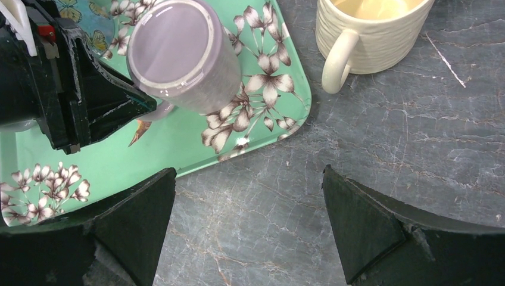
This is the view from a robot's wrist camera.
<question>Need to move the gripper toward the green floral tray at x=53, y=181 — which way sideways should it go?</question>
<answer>left</answer>
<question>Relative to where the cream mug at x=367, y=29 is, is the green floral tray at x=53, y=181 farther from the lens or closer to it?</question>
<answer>farther</answer>
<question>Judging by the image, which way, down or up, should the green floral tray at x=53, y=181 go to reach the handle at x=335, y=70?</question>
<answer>up</answer>
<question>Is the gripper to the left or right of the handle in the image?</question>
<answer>left</answer>
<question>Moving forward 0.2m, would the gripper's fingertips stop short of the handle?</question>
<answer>no</answer>
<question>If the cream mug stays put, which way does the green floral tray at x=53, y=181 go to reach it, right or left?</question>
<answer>right</answer>
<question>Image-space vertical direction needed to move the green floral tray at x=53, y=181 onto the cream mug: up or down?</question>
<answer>up</answer>
